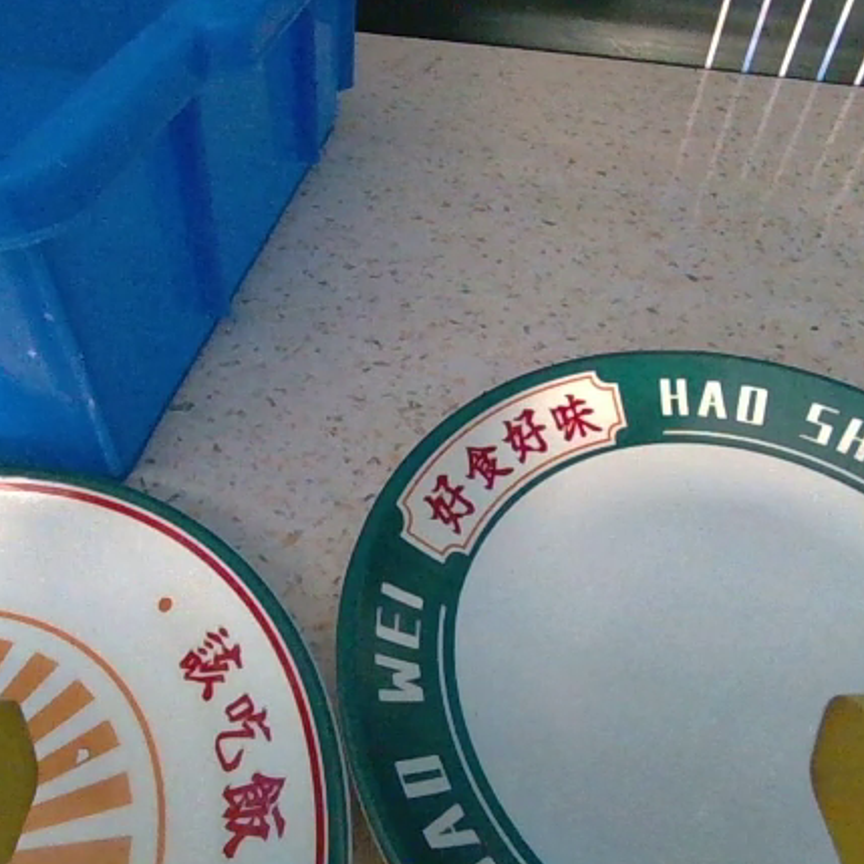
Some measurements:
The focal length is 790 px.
Q1. Suppose the arm on whichever side of the frame is closer handles the sunburst plate near (210, 762). Is that the right-side arm?
A: no B: yes
A1. A

Q2. After a horizontal flip (left swapped with right), which half of the image would the part of the green lettered plate near (732, 639) be in, left or right?
A: left B: right
A2. A

